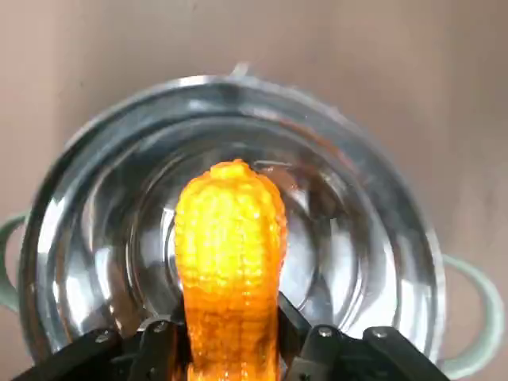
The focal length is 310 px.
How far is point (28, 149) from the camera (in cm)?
32.9
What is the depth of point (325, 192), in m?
0.222
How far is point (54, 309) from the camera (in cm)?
17.9
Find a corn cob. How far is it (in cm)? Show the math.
Position in the image: (228, 238)
Opposite edges: (177, 269), (280, 269)
Size in pixels = 280 - 177 = 103 px
True size: about 3.9 cm
Distance = focal length * true size / size in pixels = 310 * 3.9 / 103 = 11.7 cm
